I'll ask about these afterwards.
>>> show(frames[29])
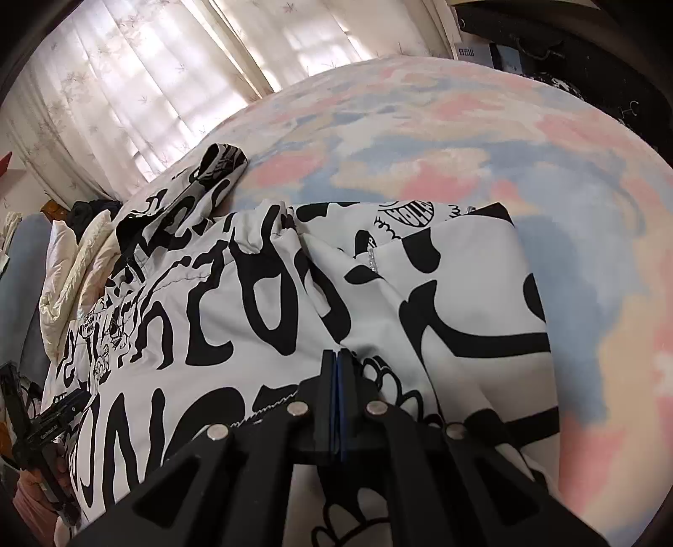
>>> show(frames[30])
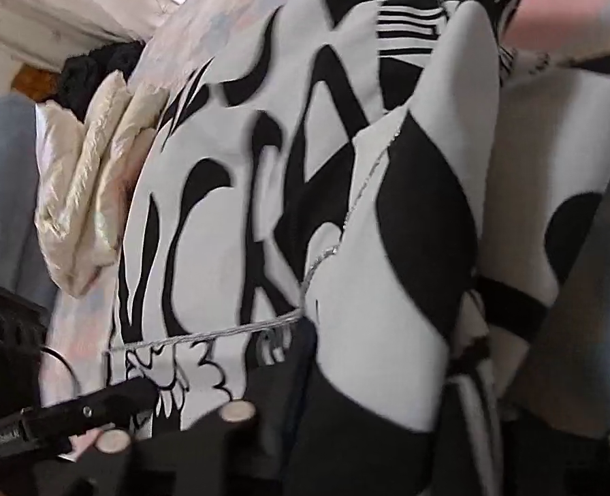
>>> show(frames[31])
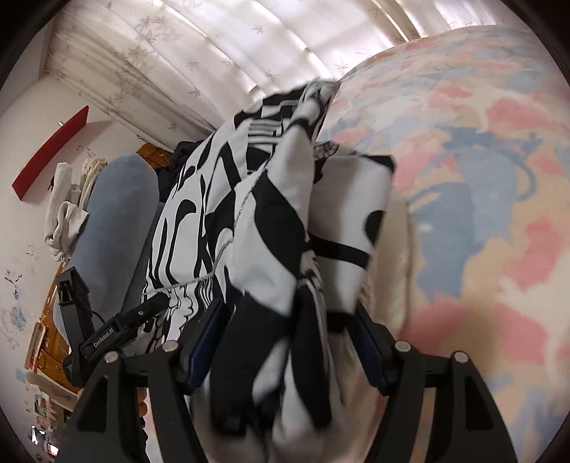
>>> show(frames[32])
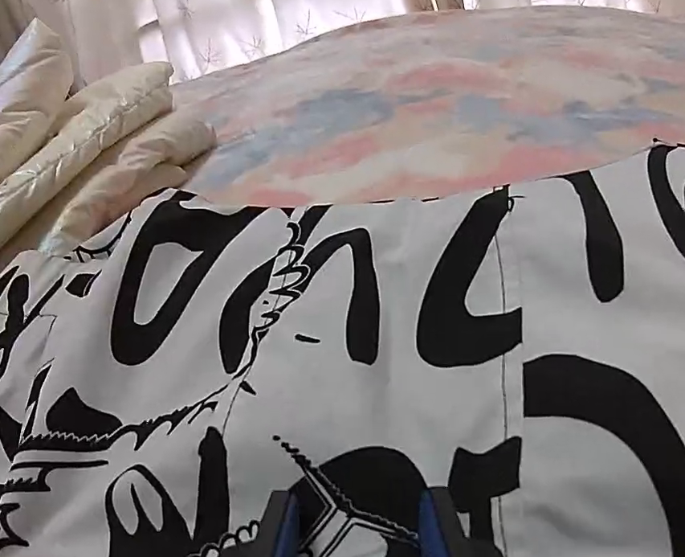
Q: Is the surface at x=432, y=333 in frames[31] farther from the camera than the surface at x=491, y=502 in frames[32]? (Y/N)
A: Y
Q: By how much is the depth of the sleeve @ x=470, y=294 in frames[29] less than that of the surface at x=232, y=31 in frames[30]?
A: 14.9 inches
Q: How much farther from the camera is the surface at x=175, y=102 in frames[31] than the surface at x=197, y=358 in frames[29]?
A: 26.6 inches
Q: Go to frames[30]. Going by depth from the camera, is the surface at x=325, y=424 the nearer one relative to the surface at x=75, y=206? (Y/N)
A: Y
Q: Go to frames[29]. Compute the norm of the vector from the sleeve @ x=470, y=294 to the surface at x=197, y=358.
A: 6.4 inches
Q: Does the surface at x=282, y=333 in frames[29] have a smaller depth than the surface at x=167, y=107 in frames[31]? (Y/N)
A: Y
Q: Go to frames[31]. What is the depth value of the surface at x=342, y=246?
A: 4.0 inches
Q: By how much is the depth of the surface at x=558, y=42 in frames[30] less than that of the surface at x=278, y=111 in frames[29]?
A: 15.3 inches
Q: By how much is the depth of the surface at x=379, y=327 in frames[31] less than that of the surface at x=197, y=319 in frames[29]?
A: 3.1 inches
